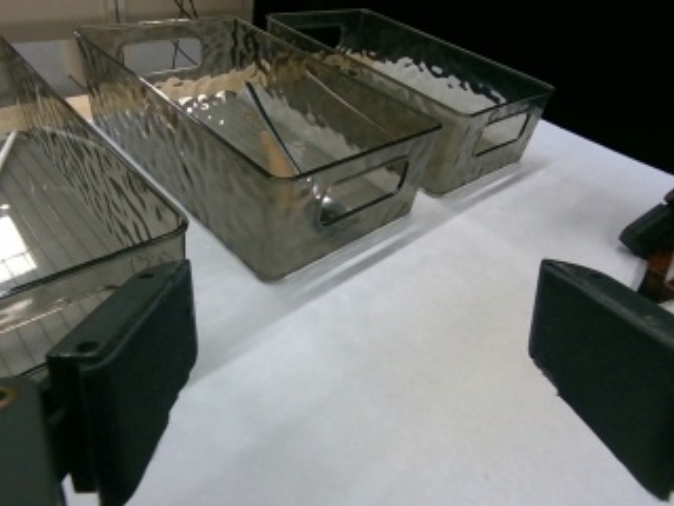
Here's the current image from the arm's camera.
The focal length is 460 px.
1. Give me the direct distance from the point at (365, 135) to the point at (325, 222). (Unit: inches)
Around 4.8 inches
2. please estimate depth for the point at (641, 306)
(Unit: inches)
Around 3.0 inches
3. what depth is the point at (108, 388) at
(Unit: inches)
Around 2.4 inches
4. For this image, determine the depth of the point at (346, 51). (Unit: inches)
Around 22.4 inches
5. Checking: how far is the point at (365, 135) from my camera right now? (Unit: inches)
Around 14.9 inches
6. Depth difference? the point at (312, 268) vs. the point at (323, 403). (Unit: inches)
Around 2.9 inches
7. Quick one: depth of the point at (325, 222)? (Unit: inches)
Around 11.3 inches
